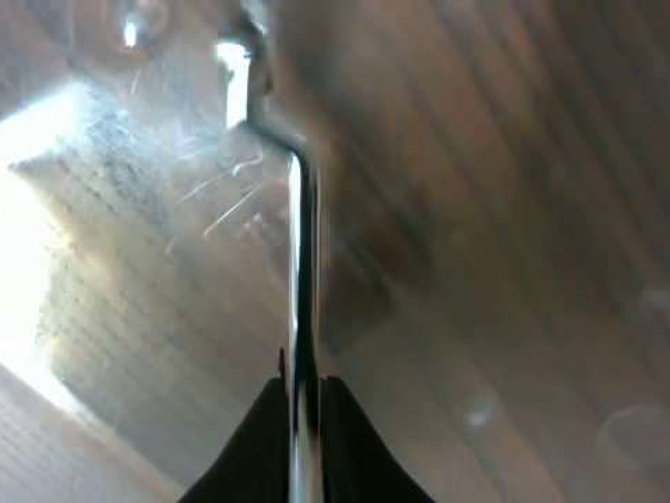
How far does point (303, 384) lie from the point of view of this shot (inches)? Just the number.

4.5

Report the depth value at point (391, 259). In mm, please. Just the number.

106

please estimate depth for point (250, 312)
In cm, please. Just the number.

10.8

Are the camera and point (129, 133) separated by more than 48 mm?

Yes.

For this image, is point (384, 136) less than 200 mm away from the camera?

Yes.

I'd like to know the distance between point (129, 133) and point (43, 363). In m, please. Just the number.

0.063

